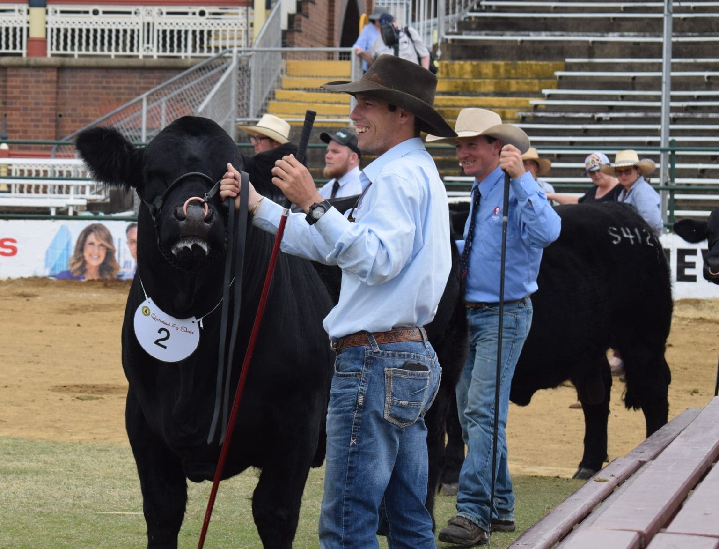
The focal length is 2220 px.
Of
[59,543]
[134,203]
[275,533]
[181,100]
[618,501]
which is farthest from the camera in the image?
[181,100]

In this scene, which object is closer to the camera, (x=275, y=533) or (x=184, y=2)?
(x=275, y=533)

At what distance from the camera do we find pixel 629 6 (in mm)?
43937

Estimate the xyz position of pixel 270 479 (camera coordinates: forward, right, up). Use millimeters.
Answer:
(8500, -340, -785)

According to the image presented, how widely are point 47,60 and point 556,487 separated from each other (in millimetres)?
32381

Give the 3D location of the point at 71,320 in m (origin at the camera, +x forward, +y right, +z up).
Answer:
(26.27, -3.41, -0.54)

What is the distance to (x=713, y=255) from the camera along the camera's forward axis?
14.5 meters

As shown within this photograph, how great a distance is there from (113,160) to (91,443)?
6905mm

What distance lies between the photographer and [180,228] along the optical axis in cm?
754

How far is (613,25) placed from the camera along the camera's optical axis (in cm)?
4250

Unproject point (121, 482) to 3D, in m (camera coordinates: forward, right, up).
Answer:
(13.00, -1.40, -1.22)

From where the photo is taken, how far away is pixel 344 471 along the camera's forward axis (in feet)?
22.9

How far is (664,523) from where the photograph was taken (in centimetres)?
650

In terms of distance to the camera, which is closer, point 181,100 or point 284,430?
point 284,430

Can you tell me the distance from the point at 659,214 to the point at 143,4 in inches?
1056

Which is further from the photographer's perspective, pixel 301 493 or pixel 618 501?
pixel 301 493

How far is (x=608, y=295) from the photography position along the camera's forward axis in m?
14.1

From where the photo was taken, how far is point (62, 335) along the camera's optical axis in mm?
24562

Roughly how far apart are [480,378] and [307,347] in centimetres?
250

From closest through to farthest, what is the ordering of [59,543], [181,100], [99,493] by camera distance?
[59,543] < [99,493] < [181,100]

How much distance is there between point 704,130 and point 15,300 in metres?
13.7

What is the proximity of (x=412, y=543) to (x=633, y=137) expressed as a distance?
3012 centimetres

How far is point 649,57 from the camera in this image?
1606 inches
